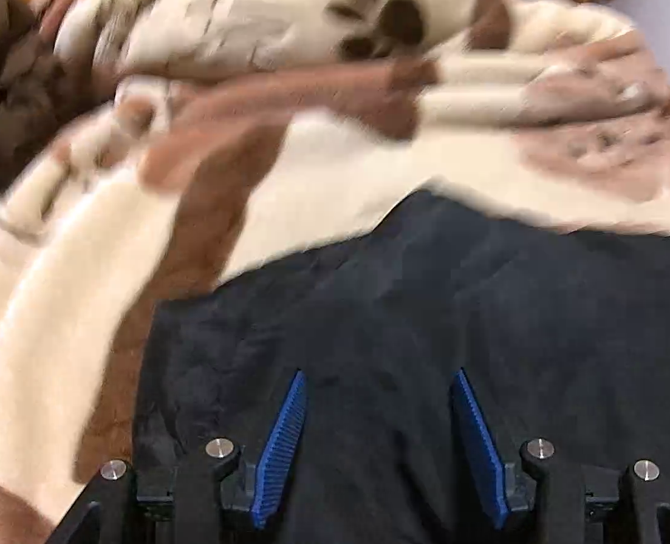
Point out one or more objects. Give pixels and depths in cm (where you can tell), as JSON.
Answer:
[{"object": "heaped cream-and-brown paw-print blanket", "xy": [286, 26], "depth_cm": 37.5}, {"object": "dark garment", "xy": [504, 311]}]

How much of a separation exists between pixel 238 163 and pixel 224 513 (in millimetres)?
289

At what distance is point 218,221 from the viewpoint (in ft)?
0.885

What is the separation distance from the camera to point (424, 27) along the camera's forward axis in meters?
0.394

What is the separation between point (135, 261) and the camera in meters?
0.248

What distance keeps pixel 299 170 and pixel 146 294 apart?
157 mm

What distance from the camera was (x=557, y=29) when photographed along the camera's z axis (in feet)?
1.394

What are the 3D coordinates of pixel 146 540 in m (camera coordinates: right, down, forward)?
(-0.043, 0.056, 0.057)

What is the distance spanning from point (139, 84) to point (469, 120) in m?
0.387

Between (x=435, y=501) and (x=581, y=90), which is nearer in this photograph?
(x=435, y=501)

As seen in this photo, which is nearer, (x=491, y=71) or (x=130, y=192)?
(x=130, y=192)

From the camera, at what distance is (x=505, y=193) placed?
0.303 metres

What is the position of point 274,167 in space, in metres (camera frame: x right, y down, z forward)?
(-0.052, -0.088, 0.305)

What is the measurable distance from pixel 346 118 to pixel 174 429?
300 mm

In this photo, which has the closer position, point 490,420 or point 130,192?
point 490,420

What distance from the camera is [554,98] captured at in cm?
36.4

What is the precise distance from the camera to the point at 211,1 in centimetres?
36.5

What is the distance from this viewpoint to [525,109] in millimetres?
367
